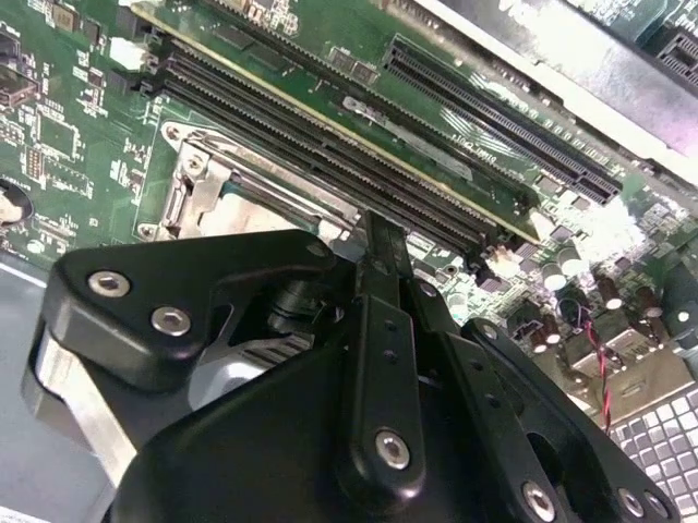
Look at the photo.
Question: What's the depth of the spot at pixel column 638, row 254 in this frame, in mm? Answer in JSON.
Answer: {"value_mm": 169}

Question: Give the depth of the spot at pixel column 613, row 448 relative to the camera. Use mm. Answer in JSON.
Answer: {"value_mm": 92}

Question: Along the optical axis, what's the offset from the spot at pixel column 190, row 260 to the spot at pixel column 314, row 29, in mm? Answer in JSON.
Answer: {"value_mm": 50}

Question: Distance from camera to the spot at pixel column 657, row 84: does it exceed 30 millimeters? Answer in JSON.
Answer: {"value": true}

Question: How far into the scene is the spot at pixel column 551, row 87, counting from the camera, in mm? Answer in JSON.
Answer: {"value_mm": 73}

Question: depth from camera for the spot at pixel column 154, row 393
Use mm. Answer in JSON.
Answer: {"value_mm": 72}

